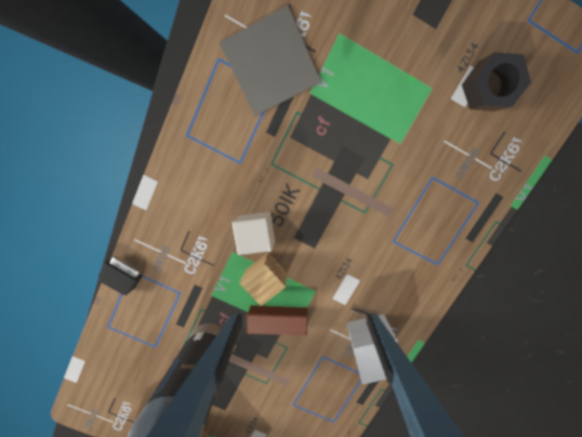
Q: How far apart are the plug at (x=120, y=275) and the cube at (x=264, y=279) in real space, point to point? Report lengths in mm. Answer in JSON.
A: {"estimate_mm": 137}
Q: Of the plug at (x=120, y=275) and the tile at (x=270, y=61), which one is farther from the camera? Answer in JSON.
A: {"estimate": "plug"}
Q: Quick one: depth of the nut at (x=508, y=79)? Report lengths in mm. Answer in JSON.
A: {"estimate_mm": 209}
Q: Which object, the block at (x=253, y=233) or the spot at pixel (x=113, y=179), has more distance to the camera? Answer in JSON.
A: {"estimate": "spot at pixel (x=113, y=179)"}
